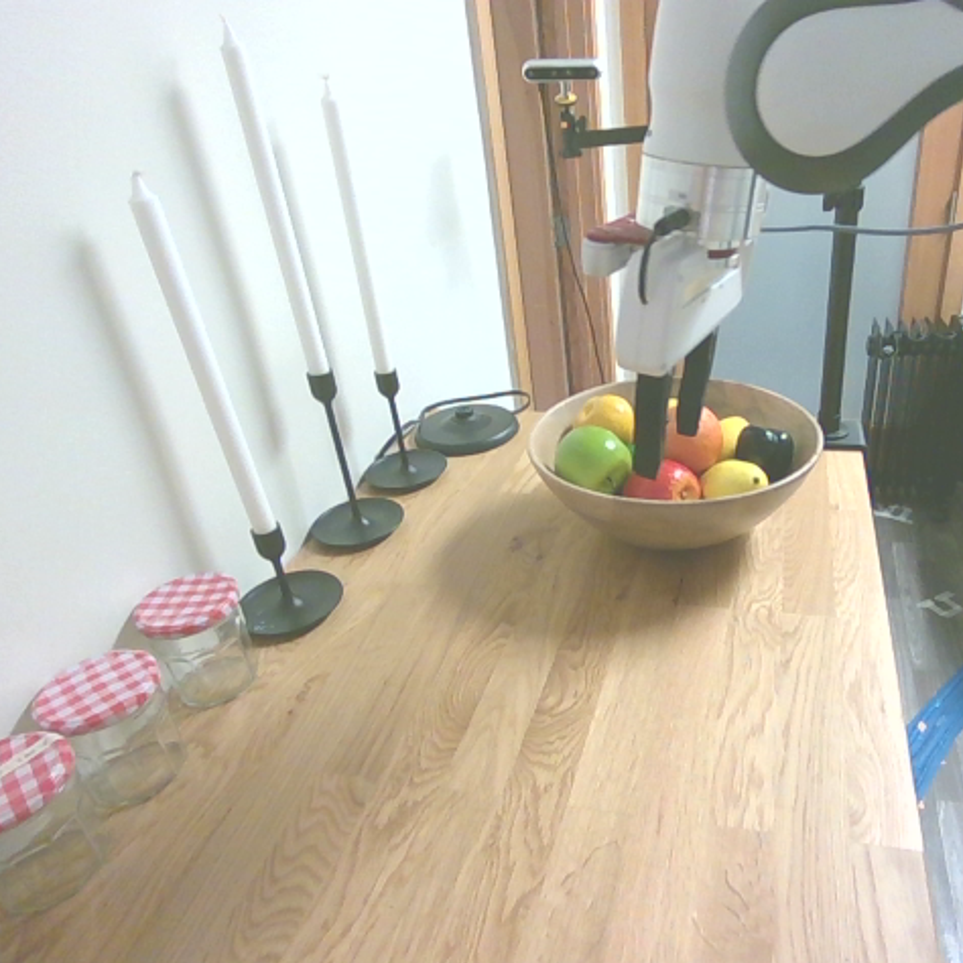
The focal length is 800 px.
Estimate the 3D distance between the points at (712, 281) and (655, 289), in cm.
9.8
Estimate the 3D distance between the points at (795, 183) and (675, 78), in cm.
12.6
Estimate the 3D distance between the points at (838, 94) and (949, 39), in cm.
5.2
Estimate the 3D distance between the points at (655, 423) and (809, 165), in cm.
22.3
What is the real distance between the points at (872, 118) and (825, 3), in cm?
5.7
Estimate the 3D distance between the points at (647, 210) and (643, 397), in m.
0.13
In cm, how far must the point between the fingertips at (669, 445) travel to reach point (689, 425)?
4.0
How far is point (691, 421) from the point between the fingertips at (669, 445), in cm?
4.1
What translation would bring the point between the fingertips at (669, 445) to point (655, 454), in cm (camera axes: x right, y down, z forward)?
-1.5, 0.9, -4.9
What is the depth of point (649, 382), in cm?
56.9
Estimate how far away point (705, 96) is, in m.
0.49
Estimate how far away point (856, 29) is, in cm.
37.5
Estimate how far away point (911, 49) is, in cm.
37.3
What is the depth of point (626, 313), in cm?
51.2
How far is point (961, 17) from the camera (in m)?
0.36
